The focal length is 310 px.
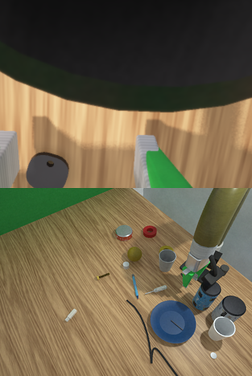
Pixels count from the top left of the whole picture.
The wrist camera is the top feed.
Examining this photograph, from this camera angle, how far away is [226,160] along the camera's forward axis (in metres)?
0.17

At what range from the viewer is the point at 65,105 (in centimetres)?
15.6

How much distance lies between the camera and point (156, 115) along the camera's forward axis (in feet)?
0.53

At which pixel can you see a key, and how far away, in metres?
[44, 182], 0.164 metres

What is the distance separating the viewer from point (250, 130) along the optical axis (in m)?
0.17

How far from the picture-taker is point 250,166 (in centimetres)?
17.4

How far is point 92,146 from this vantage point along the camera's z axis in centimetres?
16.4
